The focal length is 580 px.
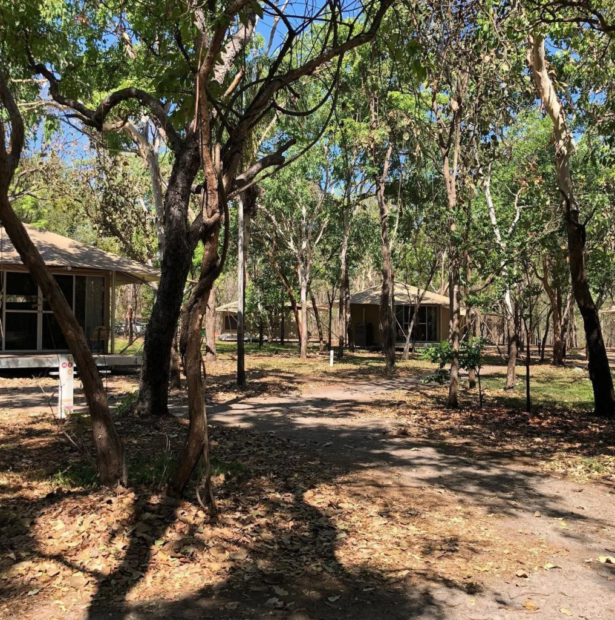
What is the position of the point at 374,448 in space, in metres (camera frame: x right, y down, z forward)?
(0.91, 1.87, 7.84)

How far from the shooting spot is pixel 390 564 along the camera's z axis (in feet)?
13.3

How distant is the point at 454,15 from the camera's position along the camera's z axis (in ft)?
29.2

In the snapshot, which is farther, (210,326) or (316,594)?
(210,326)

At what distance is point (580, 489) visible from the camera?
237 inches

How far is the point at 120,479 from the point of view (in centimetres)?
486

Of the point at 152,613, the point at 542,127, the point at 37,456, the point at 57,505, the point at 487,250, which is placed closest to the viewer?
the point at 152,613

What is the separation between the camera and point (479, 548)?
4.32 m

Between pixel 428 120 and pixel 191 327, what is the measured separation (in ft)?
45.6

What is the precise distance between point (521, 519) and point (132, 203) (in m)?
25.3

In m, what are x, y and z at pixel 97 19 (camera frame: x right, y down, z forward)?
(-3.93, -5.41, 10.82)

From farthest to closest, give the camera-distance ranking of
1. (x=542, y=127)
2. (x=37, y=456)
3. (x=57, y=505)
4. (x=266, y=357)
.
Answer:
(x=266, y=357), (x=542, y=127), (x=37, y=456), (x=57, y=505)

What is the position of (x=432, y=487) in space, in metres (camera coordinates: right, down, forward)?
(1.29, 1.83, 5.99)

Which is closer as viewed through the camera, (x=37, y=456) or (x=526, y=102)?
(x=37, y=456)

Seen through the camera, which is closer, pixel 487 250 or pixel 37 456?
pixel 37 456

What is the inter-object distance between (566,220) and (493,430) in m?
4.02

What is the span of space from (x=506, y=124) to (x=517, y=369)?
10.5 m

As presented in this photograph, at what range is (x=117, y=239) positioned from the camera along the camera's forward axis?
30.7m

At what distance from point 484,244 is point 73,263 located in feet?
36.8

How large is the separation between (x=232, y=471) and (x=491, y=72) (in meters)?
7.97

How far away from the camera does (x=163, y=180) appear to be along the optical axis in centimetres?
2406

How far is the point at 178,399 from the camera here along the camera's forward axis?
11320mm

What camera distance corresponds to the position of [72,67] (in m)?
9.20
